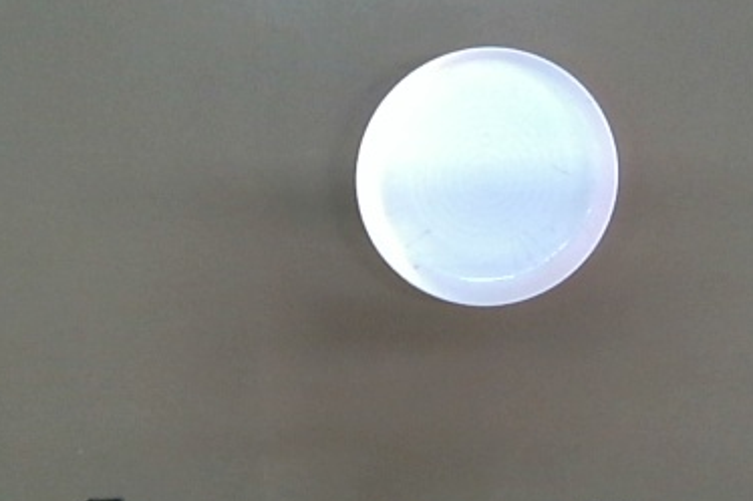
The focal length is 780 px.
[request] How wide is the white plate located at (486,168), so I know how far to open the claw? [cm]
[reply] approx. 18 centimeters
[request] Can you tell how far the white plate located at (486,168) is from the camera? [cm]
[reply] approx. 56 centimeters
